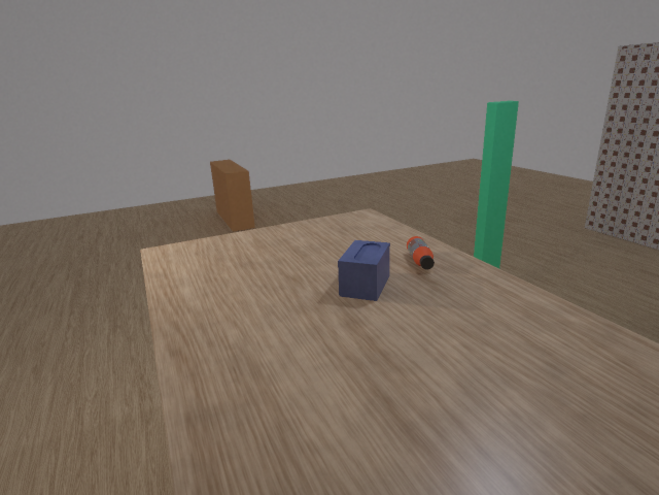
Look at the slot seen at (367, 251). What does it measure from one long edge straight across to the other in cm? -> 3.9
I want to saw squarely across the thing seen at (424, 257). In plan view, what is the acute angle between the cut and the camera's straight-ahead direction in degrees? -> 88
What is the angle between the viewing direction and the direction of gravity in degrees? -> 69
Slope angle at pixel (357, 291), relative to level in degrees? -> 90
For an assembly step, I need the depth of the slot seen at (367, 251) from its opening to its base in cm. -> 0.5
